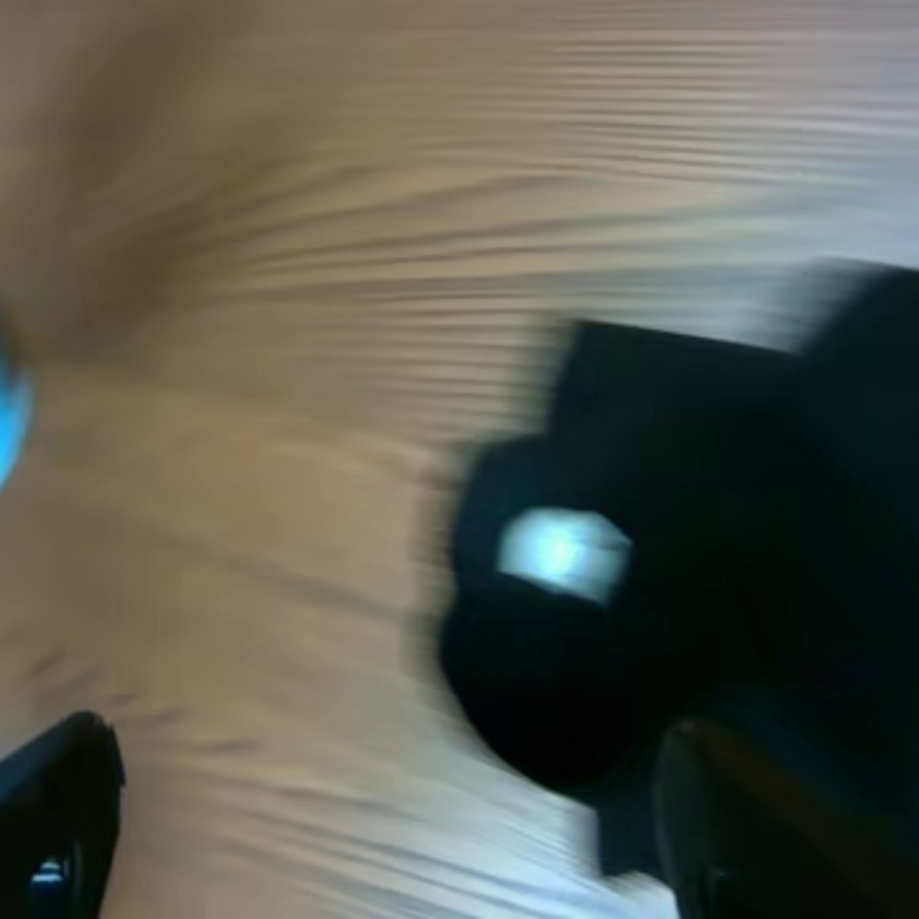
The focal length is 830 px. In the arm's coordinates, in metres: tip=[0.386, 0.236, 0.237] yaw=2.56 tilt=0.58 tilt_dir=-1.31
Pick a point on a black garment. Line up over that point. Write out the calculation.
Black garment: at (879, 493)
Spot straight below the gripper: (670, 516)
Offset right in the image ~ 0.070 m
Offset up in the image ~ 0.012 m
Image right, in the arm's axes = (cos(yaw), sin(yaw)) = (cos(2.56), sin(2.56)) = (-0.836, 0.549)
Image up, in the arm's axes = (-sin(yaw), cos(yaw)) = (-0.549, -0.836)
Move = offset right * image right + offset up * image up = 0.070 * (-0.836, 0.549) + 0.012 * (-0.549, -0.836) = (-0.065, 0.028) m
New position = tip + move = (0.386, 0.236) + (-0.065, 0.028) = (0.321, 0.264) m
Length of the move = sqrt((-0.065)**2 + 0.028**2) = 0.071 m
Lined up already (within 0.02 m)? 0.071 >= 0.02, so no
